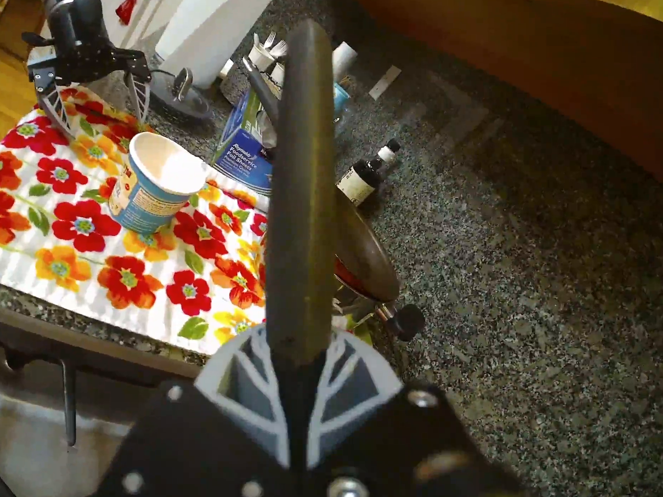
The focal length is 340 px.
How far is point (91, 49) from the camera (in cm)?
38.3
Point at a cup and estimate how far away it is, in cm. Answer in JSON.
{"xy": [149, 181], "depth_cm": 33.6}
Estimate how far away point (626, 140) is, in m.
0.36
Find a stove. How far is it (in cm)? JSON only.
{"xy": [10, 413], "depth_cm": 19.9}
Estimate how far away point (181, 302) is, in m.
0.36
